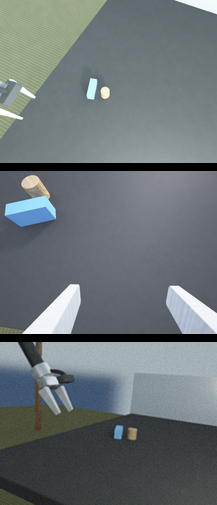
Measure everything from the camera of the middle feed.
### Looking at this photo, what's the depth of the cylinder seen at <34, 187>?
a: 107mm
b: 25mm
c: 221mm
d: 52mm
c: 221mm

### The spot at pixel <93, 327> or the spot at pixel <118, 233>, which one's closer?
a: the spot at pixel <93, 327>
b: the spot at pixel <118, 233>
a: the spot at pixel <93, 327>

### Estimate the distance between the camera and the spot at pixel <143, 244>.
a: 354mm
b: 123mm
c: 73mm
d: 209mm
d: 209mm

